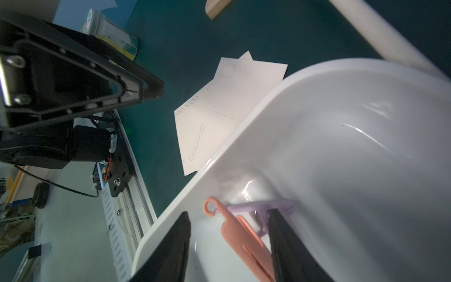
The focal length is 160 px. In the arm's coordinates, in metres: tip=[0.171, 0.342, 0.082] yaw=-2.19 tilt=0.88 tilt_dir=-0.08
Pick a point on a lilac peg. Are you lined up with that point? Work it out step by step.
Lilac peg: at (246, 207)
Where the gripper would land, going straight down: (226, 222)
Offset right in the image ≈ -0.011 m, after correcting for the viewing angle (in raw pixels, the point is right of the landing spot)
Offset up in the image ≈ 0.000 m
Image right, in the arm's axes = (cos(yaw), sin(yaw)) = (cos(-2.19), sin(-2.19)) = (-0.580, -0.814)
Image up, in the arm's axes = (-sin(yaw), cos(yaw)) = (0.814, -0.580)
Move = offset right × image right + offset up × image up = -0.011 × (-0.580, -0.814) + 0.000 × (0.814, -0.580) = (0.006, 0.009) m
New position = tip + move = (0.171, 0.342) + (0.006, 0.009) = (0.177, 0.351) m
Distance to move = √(0.006² + 0.009²) = 0.011 m
Lined up (within 0.02 m)? 0.011 < 0.02, so yes
